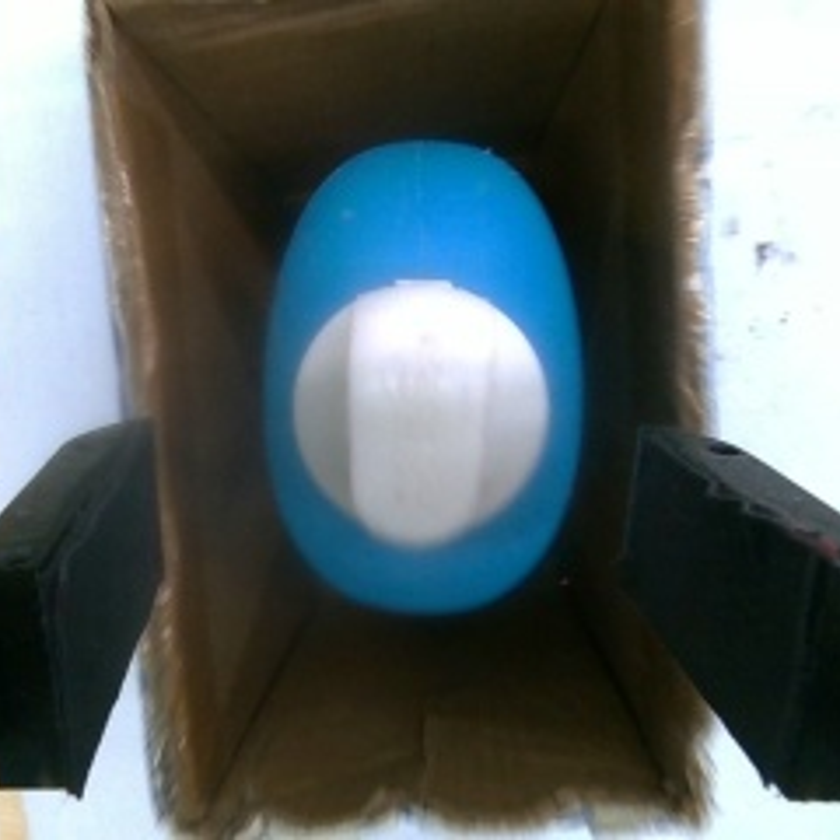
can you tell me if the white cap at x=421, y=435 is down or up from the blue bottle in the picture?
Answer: down
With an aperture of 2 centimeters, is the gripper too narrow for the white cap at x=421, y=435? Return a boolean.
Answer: true
